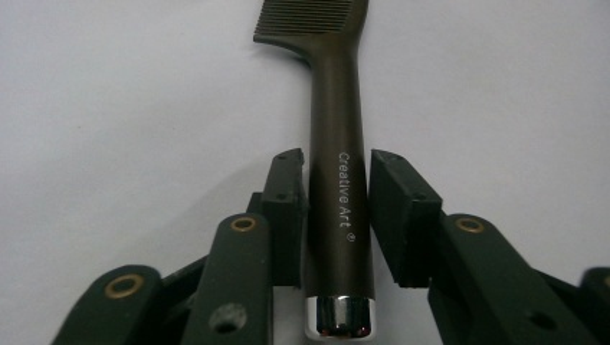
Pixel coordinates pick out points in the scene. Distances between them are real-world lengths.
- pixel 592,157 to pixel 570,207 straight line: 3.3 centimeters
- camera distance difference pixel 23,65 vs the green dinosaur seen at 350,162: green dinosaur not found
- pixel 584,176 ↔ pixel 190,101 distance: 17.0 centimeters
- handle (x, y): 338,209
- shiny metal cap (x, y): 340,318
